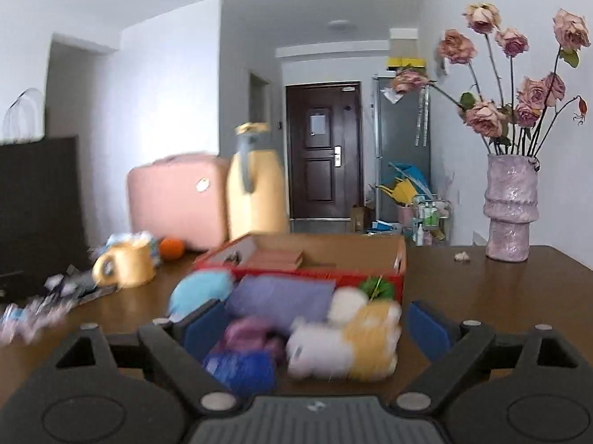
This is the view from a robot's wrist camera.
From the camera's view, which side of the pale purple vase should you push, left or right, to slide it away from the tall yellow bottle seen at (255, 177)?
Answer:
Left
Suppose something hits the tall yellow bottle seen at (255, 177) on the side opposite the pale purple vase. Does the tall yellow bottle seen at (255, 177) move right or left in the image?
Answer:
Right
